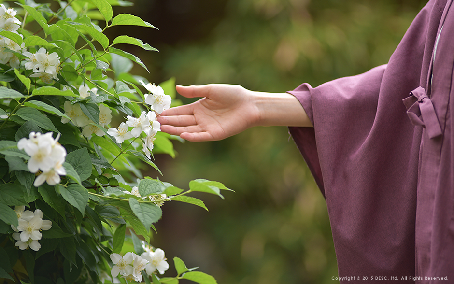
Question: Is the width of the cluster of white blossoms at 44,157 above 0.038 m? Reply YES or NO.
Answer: YES

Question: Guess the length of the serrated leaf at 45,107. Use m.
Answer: 0.072 m

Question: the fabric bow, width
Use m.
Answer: 0.053 m

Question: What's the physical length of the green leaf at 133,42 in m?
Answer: 0.078 m

